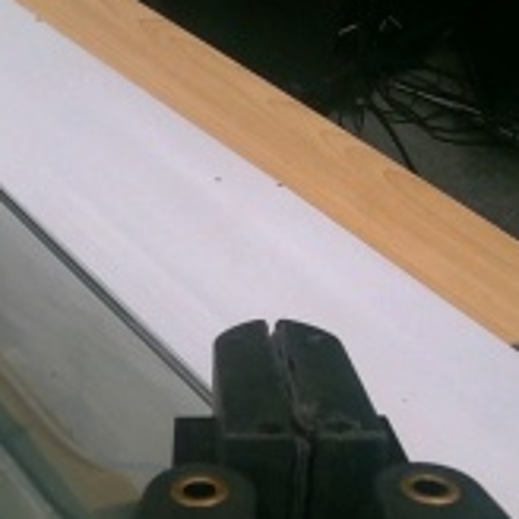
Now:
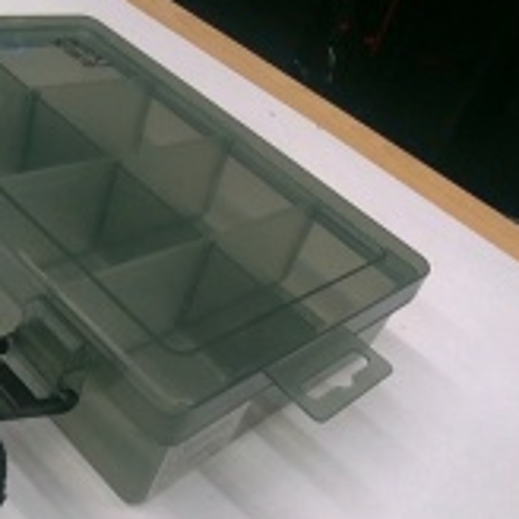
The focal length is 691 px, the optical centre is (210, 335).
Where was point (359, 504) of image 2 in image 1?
out of view
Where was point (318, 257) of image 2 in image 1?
hidden
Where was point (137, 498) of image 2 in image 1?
out of view
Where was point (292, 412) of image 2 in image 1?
out of view
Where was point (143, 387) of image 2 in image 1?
out of view
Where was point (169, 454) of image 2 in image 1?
out of view
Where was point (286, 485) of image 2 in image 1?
out of view
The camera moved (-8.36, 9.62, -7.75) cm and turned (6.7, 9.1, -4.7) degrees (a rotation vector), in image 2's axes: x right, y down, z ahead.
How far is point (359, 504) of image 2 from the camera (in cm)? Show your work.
In image 1: out of view, so can't triangulate
Depth ≈ 21.7 cm
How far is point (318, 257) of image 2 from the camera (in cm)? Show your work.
In image 1: hidden, so can't triangulate
Depth ≈ 25.3 cm
